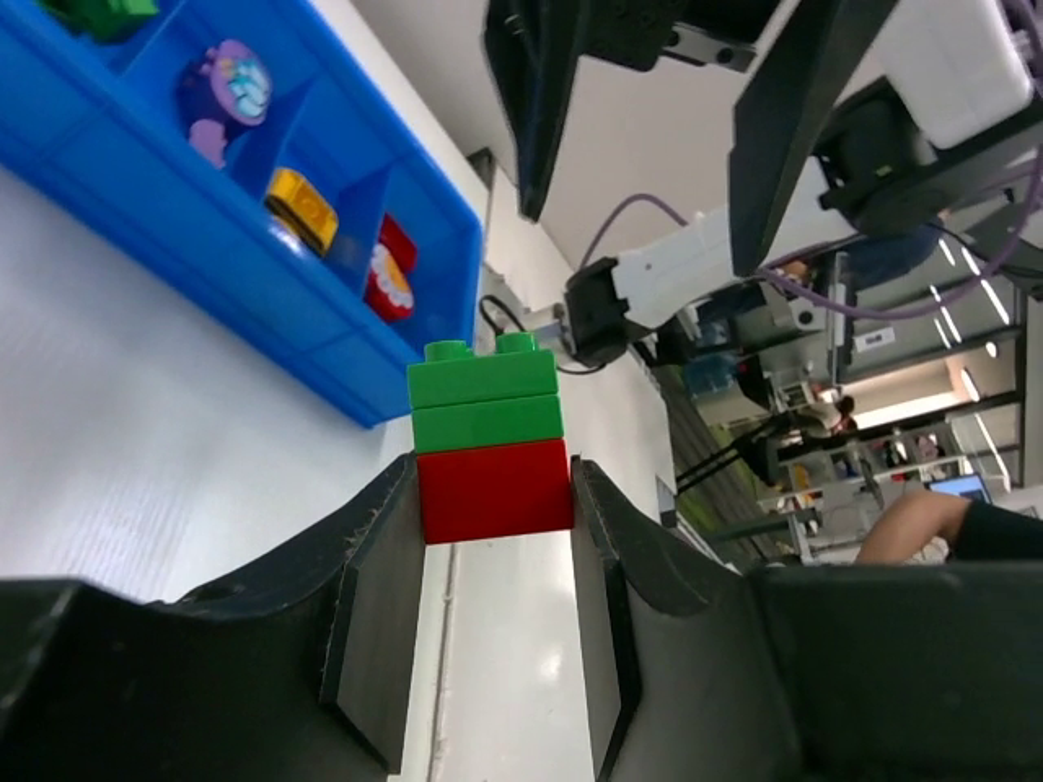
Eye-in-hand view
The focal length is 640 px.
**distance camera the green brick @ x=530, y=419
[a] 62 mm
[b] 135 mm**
[b] 135 mm

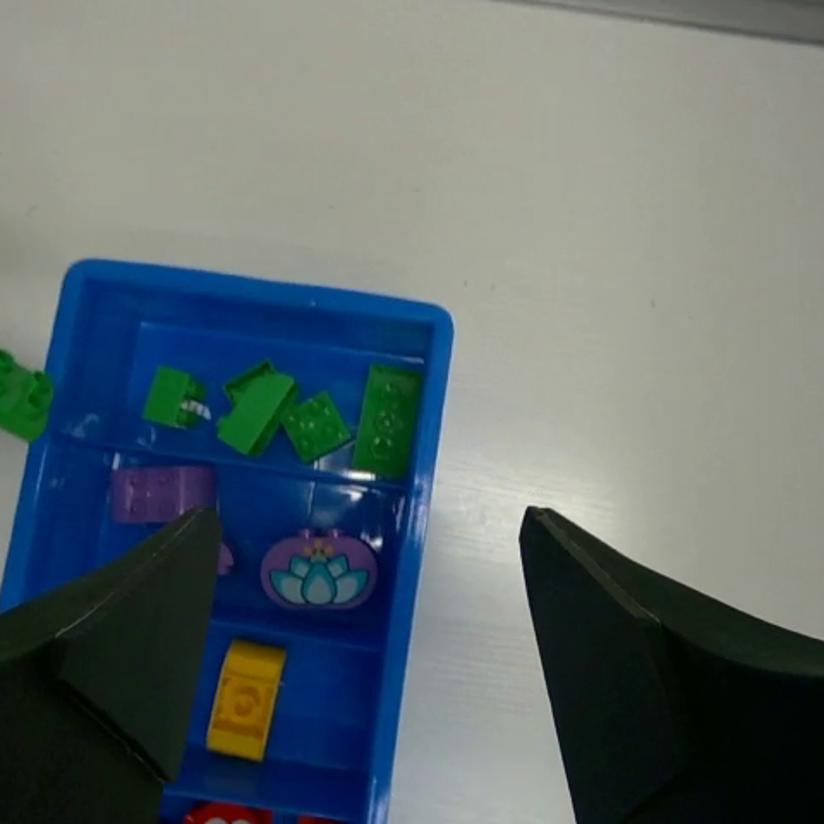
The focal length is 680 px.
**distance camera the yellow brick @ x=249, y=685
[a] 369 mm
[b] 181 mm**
[a] 369 mm

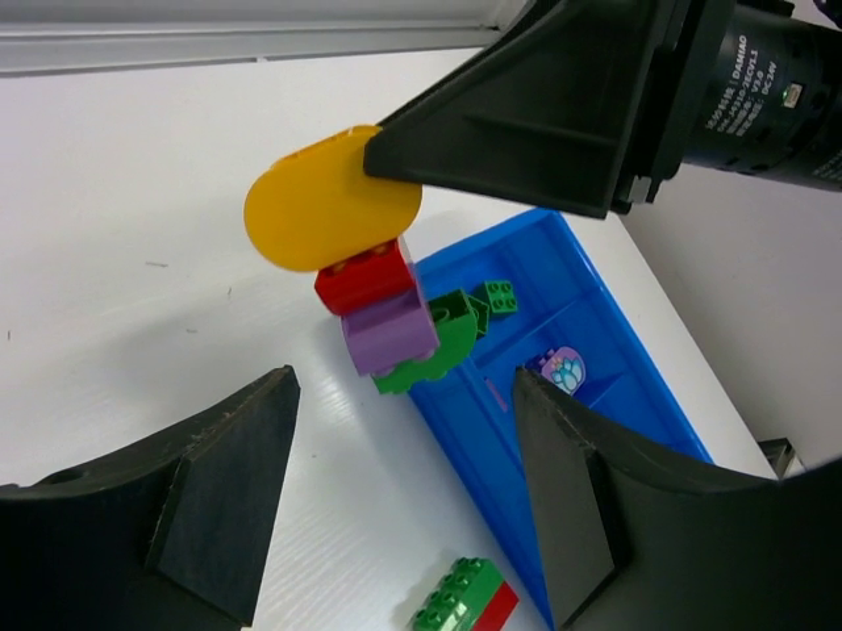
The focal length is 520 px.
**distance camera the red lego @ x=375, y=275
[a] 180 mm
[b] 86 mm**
[a] 180 mm

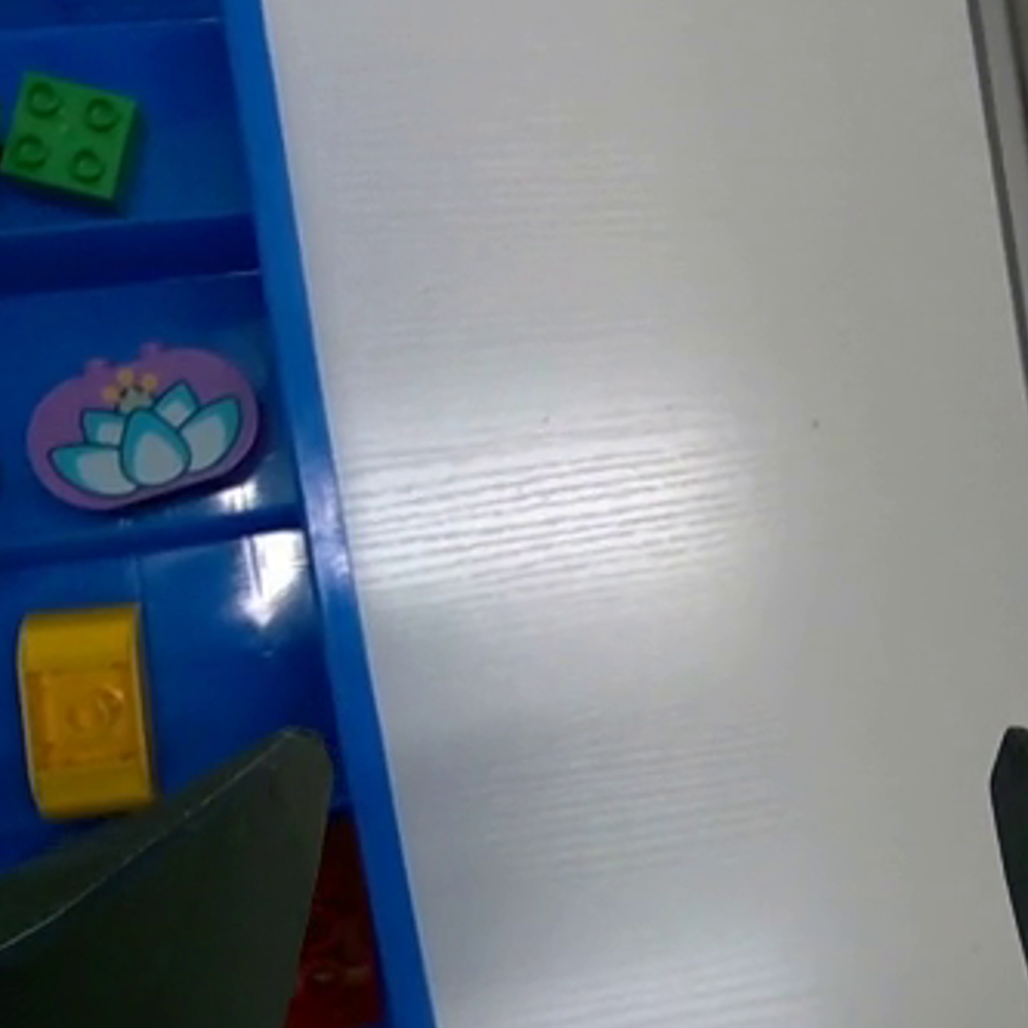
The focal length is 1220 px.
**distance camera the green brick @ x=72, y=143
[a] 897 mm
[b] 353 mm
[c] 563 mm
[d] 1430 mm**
[b] 353 mm

